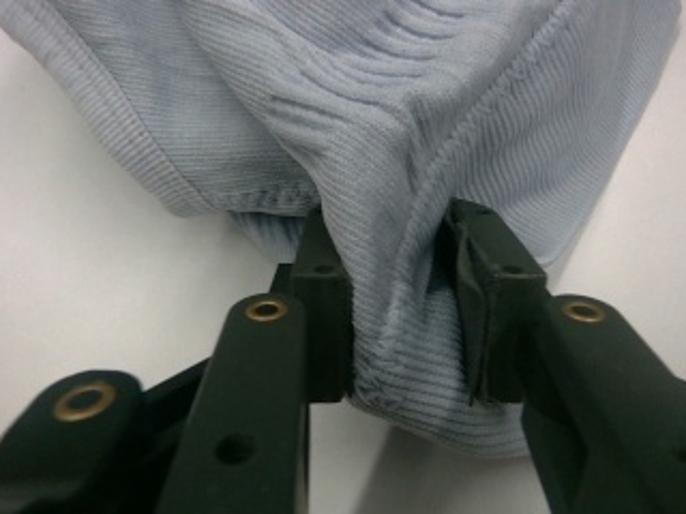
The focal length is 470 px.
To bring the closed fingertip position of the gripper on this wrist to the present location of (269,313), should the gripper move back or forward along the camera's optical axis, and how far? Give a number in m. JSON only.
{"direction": "back", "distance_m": 0.030}

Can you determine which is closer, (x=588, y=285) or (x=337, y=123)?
(x=337, y=123)

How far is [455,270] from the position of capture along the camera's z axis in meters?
0.094

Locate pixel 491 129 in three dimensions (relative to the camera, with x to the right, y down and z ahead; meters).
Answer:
(0.034, -0.029, 0.104)

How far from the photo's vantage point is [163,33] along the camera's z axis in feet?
0.391

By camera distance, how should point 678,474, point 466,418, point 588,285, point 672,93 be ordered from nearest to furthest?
1. point 678,474
2. point 466,418
3. point 588,285
4. point 672,93

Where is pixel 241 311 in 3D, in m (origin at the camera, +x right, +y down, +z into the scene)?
(-0.016, 0.009, 0.074)

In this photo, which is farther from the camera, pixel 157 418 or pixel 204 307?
pixel 204 307

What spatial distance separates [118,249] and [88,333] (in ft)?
0.094

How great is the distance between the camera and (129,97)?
11.1 centimetres

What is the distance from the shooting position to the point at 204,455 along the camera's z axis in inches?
1.99

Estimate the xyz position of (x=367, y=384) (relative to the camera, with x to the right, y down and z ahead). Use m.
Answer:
(0.005, 0.024, 0.086)

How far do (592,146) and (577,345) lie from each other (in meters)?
0.100

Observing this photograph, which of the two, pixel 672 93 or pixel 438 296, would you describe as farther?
pixel 672 93

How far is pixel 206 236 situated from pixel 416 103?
0.303 feet

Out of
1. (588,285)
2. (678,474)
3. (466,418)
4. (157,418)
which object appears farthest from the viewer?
(588,285)

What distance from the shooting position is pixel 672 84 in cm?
16.3

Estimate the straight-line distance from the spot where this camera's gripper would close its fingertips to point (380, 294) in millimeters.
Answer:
23

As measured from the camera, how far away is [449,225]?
0.098 m

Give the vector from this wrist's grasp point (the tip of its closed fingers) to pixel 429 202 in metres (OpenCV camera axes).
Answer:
(0.008, -0.007, -0.011)

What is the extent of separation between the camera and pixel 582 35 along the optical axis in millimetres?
114

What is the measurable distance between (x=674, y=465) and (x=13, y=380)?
168 mm

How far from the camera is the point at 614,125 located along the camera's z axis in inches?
5.89

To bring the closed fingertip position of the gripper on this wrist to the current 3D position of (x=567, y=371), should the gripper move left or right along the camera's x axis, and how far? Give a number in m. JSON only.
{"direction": "right", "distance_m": 0.021}

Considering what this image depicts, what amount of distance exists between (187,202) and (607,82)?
0.128 m

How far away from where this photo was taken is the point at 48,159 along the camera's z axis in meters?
0.178

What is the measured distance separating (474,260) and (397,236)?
16 mm
